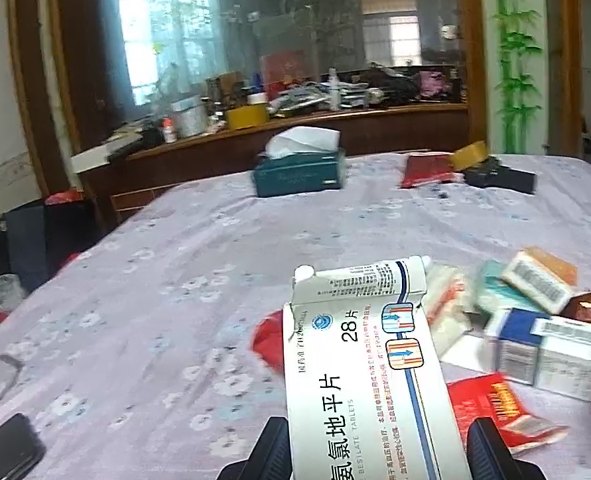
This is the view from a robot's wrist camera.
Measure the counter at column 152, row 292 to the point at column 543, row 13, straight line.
Approx. 1132 mm.
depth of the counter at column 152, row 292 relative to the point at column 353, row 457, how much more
Approx. 337 mm.
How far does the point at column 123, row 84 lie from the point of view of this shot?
Approx. 1309 mm.
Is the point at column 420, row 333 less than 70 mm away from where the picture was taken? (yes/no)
No.
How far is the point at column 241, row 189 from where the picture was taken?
Approx. 758 mm.
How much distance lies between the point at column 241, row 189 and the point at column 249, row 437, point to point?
Approx. 579 mm.
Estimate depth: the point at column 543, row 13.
Approx. 844 mm.
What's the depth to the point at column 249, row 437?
Approx. 224 mm.
